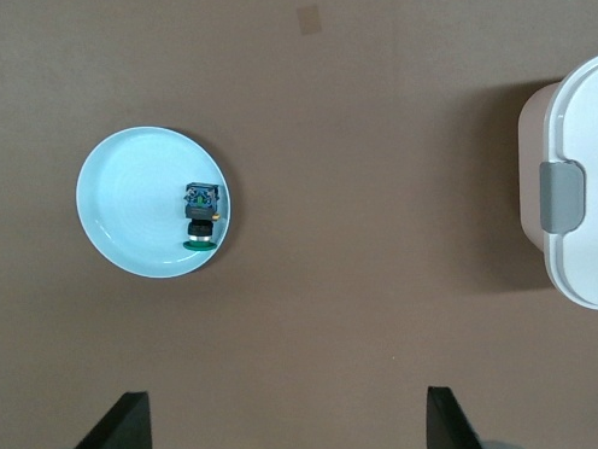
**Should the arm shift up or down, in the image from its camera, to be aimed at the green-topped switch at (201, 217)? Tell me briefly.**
Up.

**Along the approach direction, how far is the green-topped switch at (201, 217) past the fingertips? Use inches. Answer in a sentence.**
That'd be 15.2 inches.

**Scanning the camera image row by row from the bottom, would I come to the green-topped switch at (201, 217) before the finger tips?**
No.

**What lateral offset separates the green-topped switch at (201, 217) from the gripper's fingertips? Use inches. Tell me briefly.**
Close to 5.1 inches left.

